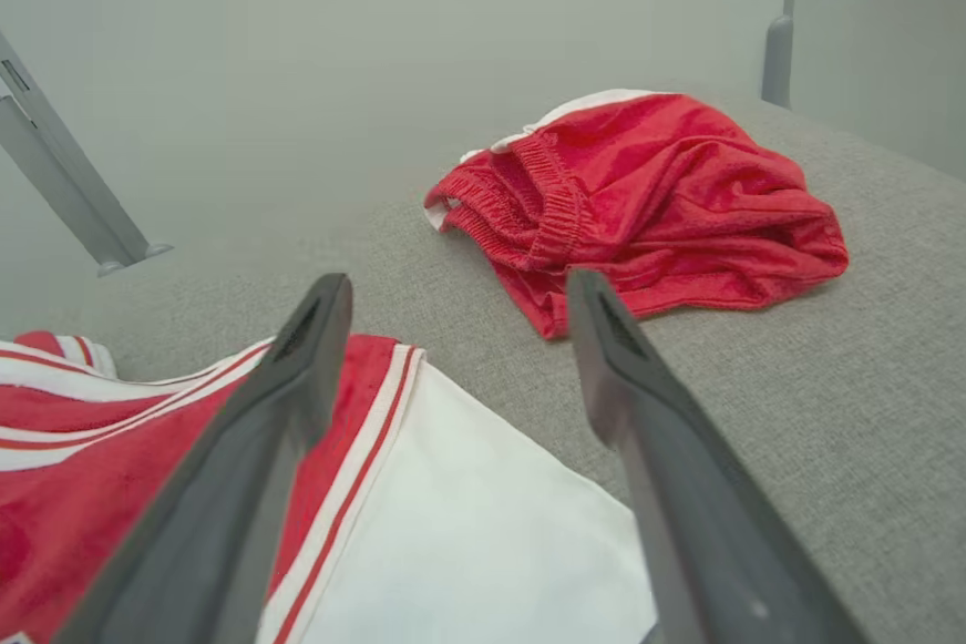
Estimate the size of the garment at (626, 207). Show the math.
Real size ≈ 15.9 cm
Edge pixels: (465, 231), (805, 182)
Apparent size = √((805 - 465)² + (231 - 182)²) = 344 px
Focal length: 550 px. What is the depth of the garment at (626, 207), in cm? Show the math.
Depth = focal length × real size / apparent size = 550 × 15.9 / 344 = 25.4 cm
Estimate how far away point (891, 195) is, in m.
0.28
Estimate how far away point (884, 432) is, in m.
0.19
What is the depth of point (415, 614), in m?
0.18
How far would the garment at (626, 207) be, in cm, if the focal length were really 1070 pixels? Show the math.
Depth = focal length × real size / apparent size = 1070 × 15.9 / 344 = 49.5 cm
